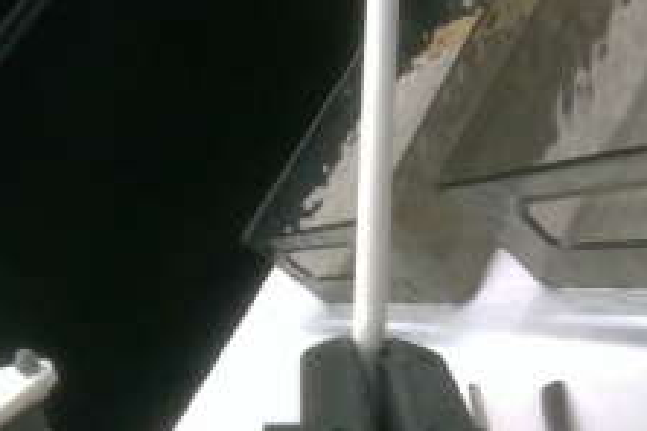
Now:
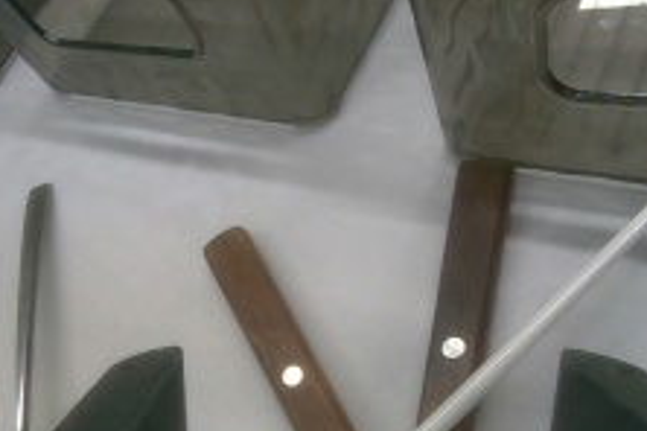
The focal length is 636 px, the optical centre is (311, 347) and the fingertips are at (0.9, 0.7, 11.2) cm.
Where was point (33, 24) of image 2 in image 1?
[546, 236]
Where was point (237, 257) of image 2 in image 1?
out of view
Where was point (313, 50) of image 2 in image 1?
out of view
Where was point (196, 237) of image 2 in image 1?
out of view
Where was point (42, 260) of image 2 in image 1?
out of view
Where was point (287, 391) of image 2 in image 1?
out of view
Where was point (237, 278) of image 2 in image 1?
out of view
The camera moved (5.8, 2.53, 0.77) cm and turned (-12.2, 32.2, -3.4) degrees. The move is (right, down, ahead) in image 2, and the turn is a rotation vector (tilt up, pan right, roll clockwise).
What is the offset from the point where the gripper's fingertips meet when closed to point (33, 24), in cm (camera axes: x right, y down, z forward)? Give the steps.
Same point in image 1: (546, 236)
Lens distortion: small
With the camera's turn undone = (546, 236) rotated by (12.2, -32.2, 3.4) degrees = (189, 98)
Shift in x = 189 - 33 = 156 px
Pixels from centre = 189 - 311 = -122 px
Depth = (focal length * move right - pixels from centre * move ahead) / shift = (636 * 5.8 - (-122) * 0.77) / 156 = (3688.8 - (-93.94)) / 156 = 3782.74 / 156 = 24.2 cm
Right of the camera ≈ -10.7 cm
Down from the camera ≈ -12.4 cm
Offset = (right, down, depth) - fingertips = (-10.7, -12.4, 24.2) - (0.9, 0.7, 11.2) = (-11.6, -13.1, 13.0) cm
Would closing now pinch that exact spot? no
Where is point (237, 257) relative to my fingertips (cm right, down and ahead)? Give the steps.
Same point in image 1: out of view, so can't triangulate
Depth ≈ 19.9 cm
Right of the camera = (x - centre x) * depth / focal length = (237 - 311) * 19.9 / 636 = -2.3 cm
Down from the camera = (y - centre y) * depth / focal length = (257 - 347) * 19.9 / 636 = -2.8 cm
Offset = (right, down, depth) - fingertips = (-2.3, -2.8, 19.9) - (0.9, 0.7, 11.2) = (-3.2, -3.5, 8.7) cm
Would closing now pinch that exact spot? no
